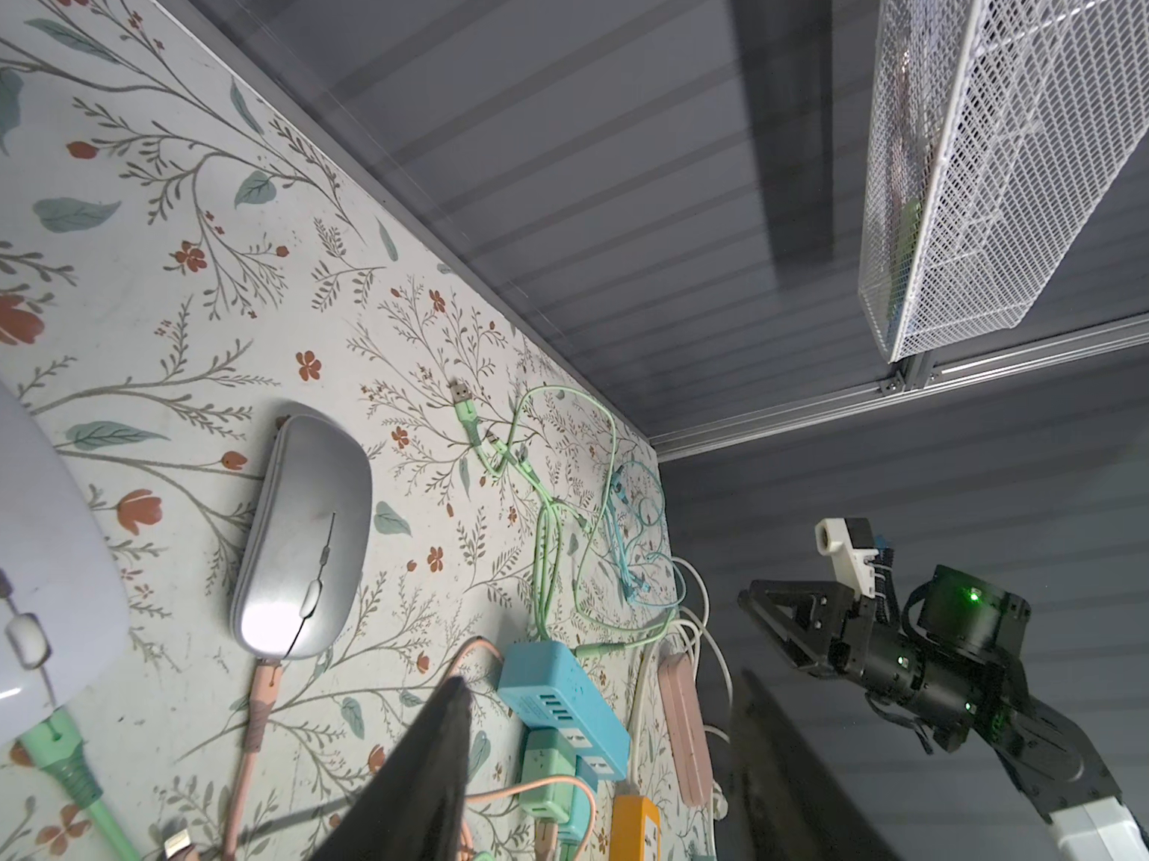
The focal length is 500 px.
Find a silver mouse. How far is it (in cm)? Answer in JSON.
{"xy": [300, 573], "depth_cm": 22.9}
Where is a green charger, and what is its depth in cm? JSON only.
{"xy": [549, 756], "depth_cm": 36.3}
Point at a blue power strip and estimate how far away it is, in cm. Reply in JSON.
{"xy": [544, 688], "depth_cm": 34.4}
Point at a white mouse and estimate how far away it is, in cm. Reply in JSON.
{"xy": [1, 591], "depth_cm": 14.6}
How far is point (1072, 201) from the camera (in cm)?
33.8
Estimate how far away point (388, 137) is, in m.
0.381
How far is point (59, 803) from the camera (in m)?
0.161
